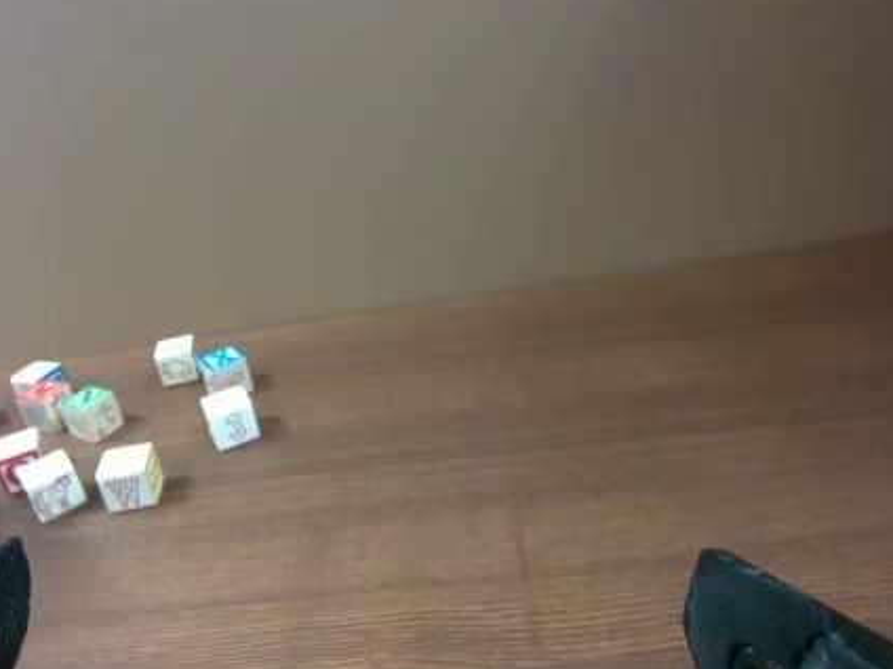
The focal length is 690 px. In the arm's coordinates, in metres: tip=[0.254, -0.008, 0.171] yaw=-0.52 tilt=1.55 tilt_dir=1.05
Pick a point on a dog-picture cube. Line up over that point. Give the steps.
Dog-picture cube: at (49, 478)
Spot straight below the gripper: below the image
Error right in the image ≈ -0.217 m
Error up in the image ≈ 0.265 m
Image right, in the arm's axes = (cos(yaw), sin(yaw)) = (cos(-0.52), sin(-0.52)) = (0.868, -0.497)
Image up, in the arm's axes = (-sin(yaw), cos(yaw)) = (0.497, 0.868)
Move = error right × image right + error up × image up = -0.217 × (0.868, -0.497) + 0.265 × (0.497, 0.868) = (-0.057, 0.338) m
Target = tip + move = (0.254, -0.008) + (-0.057, 0.338) = (0.197, 0.330) m
Distance to move = √((-0.057)² + 0.338²) = 0.343 m
Already lined up (within 0.02 m)? 0.343 ≥ 0.02, so no
